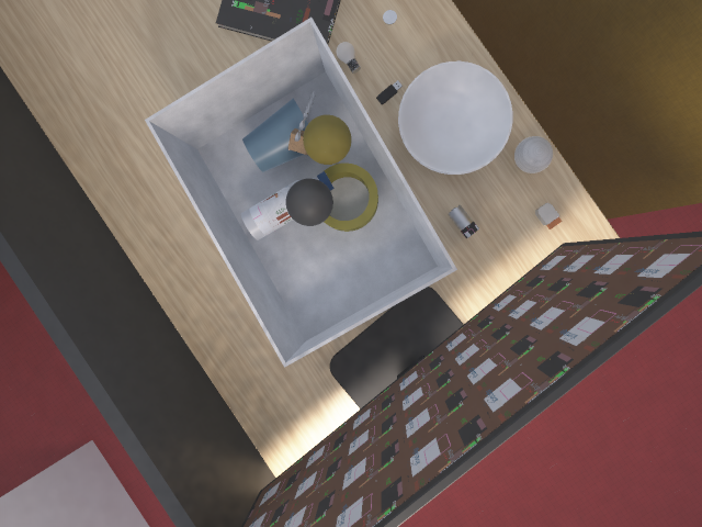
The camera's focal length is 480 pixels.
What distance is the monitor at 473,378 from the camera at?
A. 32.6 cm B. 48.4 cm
B. 48.4 cm
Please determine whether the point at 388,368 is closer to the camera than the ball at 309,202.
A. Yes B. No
B. No
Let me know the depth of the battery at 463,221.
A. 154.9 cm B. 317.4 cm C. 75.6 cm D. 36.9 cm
C. 75.6 cm
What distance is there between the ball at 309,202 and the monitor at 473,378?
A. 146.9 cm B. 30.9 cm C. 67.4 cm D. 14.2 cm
B. 30.9 cm
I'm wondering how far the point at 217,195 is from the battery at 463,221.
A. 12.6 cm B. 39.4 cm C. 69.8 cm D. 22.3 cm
B. 39.4 cm
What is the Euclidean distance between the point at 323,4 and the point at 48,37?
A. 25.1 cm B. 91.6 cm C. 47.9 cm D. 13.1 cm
C. 47.9 cm
